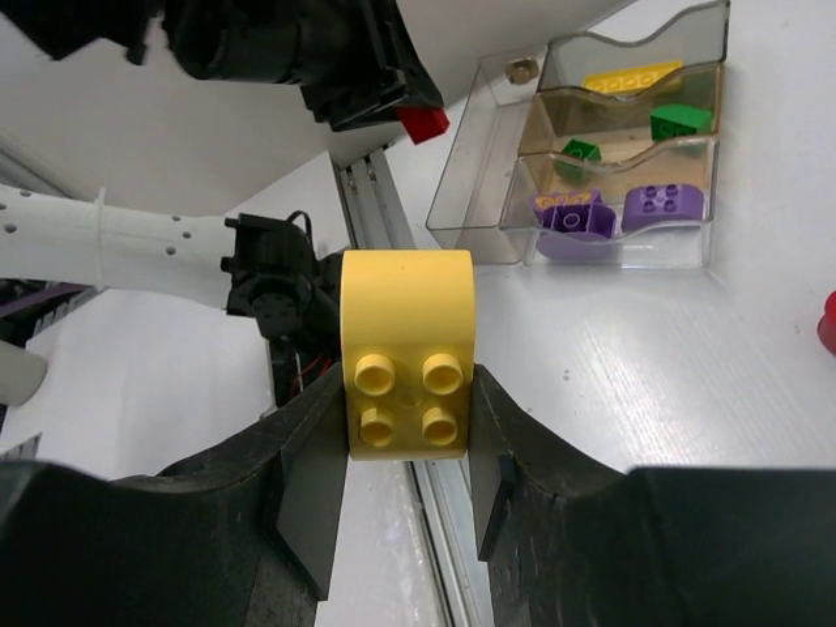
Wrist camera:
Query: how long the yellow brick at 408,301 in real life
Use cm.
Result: 5.3
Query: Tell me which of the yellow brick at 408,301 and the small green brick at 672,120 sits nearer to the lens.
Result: yellow brick
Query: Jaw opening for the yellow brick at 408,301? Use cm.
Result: 3.1
